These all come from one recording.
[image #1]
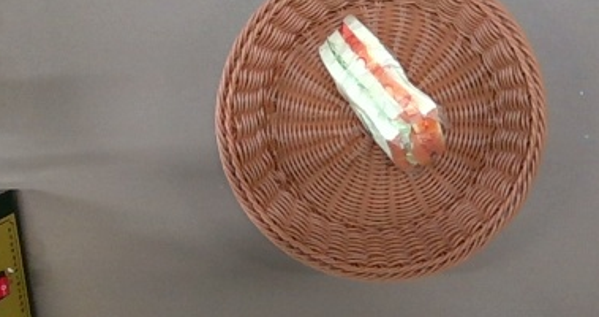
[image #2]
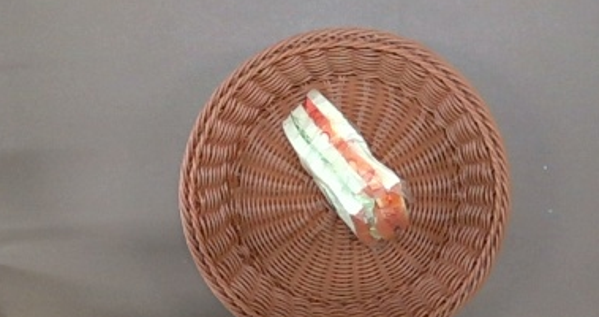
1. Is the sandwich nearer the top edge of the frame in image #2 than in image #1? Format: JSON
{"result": "no"}
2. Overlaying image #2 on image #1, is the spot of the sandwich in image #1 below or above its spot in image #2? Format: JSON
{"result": "above"}
